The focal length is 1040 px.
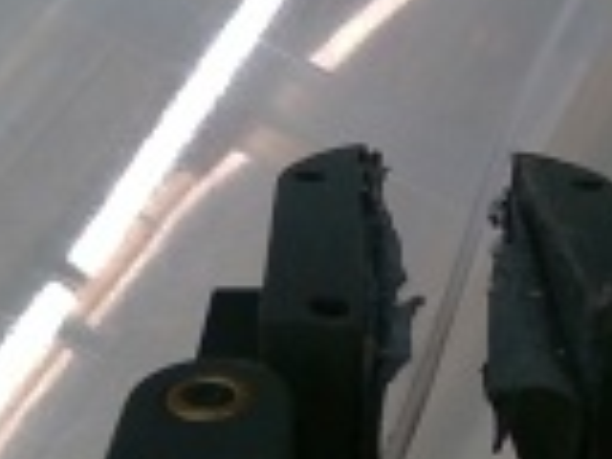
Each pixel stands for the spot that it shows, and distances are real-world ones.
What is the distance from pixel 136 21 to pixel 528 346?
0.269 metres

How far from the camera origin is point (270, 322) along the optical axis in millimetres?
81

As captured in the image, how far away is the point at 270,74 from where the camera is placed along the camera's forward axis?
1.075ft

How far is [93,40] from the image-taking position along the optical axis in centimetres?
33.5

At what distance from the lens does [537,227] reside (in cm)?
10.1

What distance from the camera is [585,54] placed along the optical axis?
1.067ft

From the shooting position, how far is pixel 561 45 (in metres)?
0.328

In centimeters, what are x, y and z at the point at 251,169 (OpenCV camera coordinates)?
(-1.6, -1.8, 31.8)

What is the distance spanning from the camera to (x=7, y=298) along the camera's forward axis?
313 millimetres

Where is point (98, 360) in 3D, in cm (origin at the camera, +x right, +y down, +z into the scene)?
(-5.9, 3.7, 30.1)

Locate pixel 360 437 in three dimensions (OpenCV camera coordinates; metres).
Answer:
(0.004, 0.016, 0.080)

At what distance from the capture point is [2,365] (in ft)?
1.001

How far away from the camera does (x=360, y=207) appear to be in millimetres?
102

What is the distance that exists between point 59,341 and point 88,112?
0.073 m

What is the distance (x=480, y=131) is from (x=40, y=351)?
14.7cm
